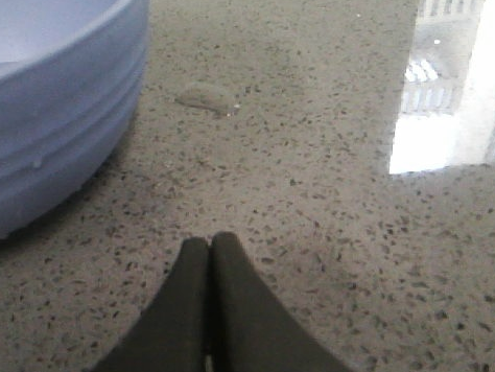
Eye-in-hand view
How far is the light blue bowl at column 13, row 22 displaced vertically from the end effector's aim, in the end effector frame?
(A) up: 38 mm
(B) down: 38 mm
(A)
Tell me the sideways distance I'd have to cover to line up with the light blue bowl.
(A) right: 86 mm
(B) left: 86 mm
(B)
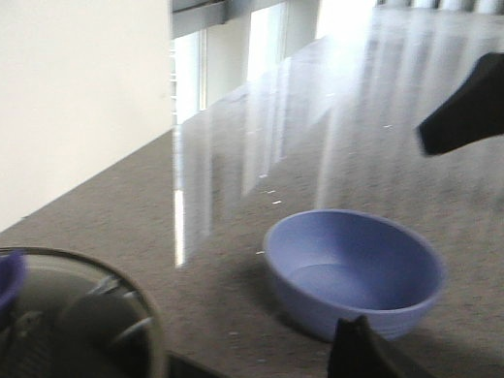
Tell me the sideways distance I'd have to cover to line up with the blue bowl at column 341, row 264.
(A) left: 149 mm
(B) right: 149 mm
(B)
